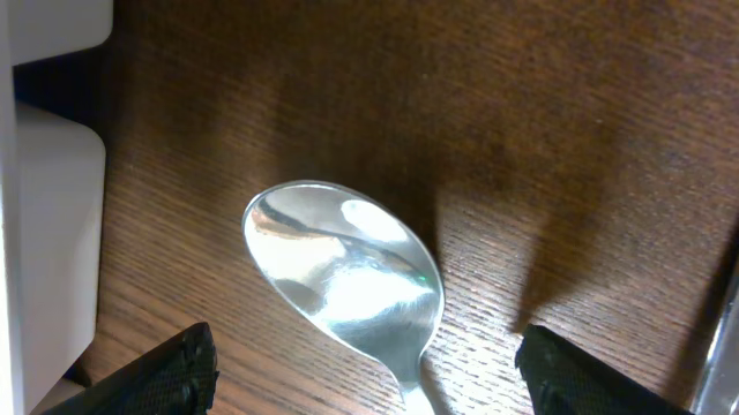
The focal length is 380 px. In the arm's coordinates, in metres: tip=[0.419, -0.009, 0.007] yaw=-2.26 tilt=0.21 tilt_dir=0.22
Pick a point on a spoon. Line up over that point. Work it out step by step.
Spoon: at (344, 261)
Where the gripper would land: (372, 318)
Gap right in the picture ≈ -0.008 m
Gap up in the picture ≈ 0.017 m
Picture right, in the arm's axes = (cos(yaw), sin(yaw)) = (cos(-2.26), sin(-2.26)) = (-0.636, -0.772)
Picture up, in the arm's axes = (-sin(yaw), cos(yaw)) = (0.772, -0.636)
Move = gap right × picture right + gap up × picture up = -0.008 × (-0.636, -0.772) + 0.017 × (0.772, -0.636) = (0.018, -0.005) m
Target = tip + move = (0.419, -0.009) + (0.018, -0.005) = (0.437, -0.014) m
Length of the move = √(0.018² + (-0.005)²) = 0.019 m
Already lined up (within 0.02 m)? 0.019 < 0.02, so yes
